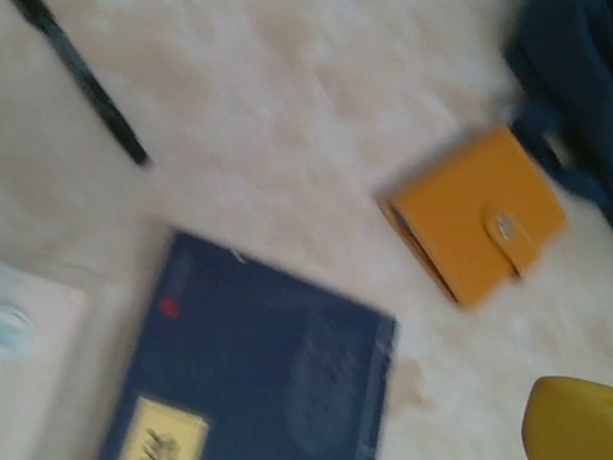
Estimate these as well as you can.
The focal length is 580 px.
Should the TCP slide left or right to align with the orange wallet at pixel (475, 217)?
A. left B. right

B. right

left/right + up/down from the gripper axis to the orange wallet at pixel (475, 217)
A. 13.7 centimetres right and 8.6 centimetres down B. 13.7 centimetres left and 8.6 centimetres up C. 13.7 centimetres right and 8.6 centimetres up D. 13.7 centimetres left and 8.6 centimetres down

A. 13.7 centimetres right and 8.6 centimetres down

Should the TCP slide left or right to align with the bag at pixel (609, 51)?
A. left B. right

B. right

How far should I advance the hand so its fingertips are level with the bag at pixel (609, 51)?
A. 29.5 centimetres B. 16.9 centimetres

A. 29.5 centimetres

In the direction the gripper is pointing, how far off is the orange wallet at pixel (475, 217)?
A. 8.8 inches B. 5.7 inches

A. 8.8 inches

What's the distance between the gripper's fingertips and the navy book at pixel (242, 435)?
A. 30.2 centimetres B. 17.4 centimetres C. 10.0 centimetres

B. 17.4 centimetres

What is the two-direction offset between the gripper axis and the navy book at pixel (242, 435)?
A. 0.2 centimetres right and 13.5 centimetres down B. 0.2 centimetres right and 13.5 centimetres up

A. 0.2 centimetres right and 13.5 centimetres down

